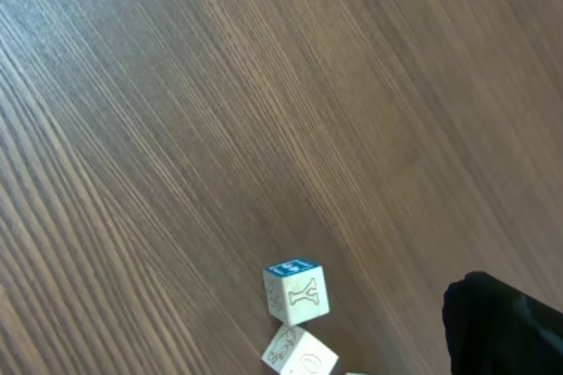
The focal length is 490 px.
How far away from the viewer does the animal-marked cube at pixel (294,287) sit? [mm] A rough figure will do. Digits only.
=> 298
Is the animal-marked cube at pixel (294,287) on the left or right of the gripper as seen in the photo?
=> right
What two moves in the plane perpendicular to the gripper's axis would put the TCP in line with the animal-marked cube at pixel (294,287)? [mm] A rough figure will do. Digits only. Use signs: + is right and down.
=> [44, 148]
